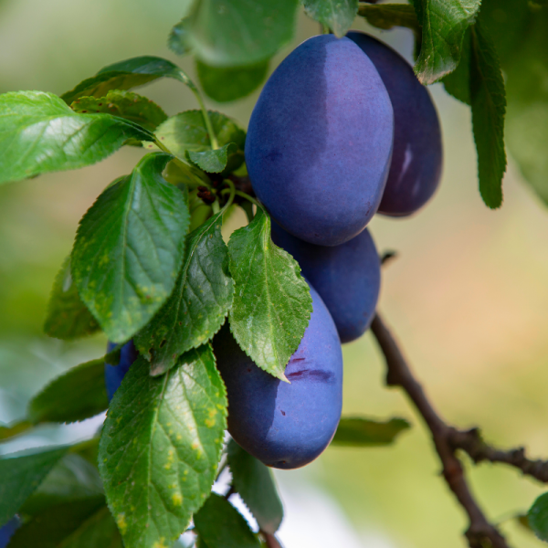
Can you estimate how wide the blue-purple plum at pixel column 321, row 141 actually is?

3.3 centimeters

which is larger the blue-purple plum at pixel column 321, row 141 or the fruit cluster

the fruit cluster

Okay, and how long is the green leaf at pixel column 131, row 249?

4.0 centimeters

